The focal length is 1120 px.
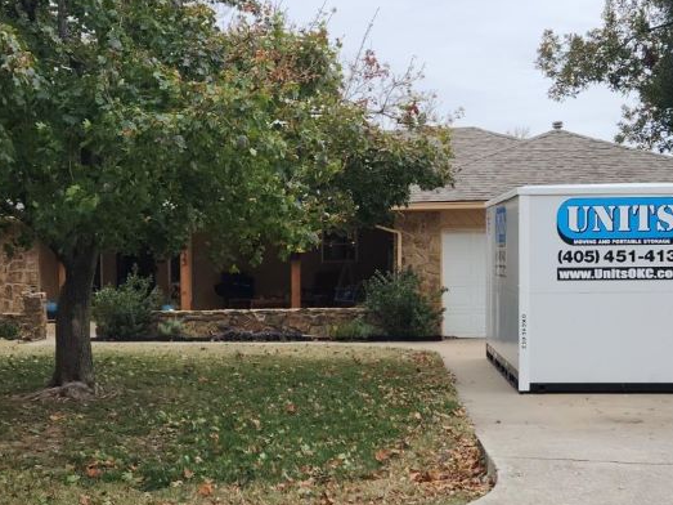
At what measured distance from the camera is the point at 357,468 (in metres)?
9.02

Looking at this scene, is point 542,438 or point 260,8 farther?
point 260,8

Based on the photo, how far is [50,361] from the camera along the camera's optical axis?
16.6 metres

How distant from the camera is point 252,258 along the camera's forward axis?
47.9 feet

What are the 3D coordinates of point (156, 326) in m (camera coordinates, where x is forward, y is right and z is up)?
(21.00, -3.39, -1.39)

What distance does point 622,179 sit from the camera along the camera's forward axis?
21.4 m

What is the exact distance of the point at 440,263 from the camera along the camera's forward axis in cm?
2139

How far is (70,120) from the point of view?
939 cm

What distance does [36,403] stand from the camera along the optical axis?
12302 mm

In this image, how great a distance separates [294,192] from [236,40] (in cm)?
177

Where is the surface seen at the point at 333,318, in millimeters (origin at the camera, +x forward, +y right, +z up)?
(20996, -50, -1248)

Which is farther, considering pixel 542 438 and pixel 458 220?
pixel 458 220

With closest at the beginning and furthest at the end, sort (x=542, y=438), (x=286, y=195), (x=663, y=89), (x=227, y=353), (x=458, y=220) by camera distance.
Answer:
(x=542, y=438), (x=286, y=195), (x=227, y=353), (x=458, y=220), (x=663, y=89)

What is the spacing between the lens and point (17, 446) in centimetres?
1008

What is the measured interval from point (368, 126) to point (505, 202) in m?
4.99

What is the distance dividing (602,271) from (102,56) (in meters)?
5.81

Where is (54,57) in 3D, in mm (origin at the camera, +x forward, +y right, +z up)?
(10208, -2570, 1776)

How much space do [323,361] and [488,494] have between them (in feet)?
30.4

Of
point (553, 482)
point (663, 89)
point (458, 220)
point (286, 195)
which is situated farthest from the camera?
point (663, 89)

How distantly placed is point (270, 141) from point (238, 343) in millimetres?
10745

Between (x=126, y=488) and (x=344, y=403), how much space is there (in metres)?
4.31

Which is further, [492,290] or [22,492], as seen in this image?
[492,290]

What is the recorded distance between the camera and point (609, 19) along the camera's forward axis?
3114cm
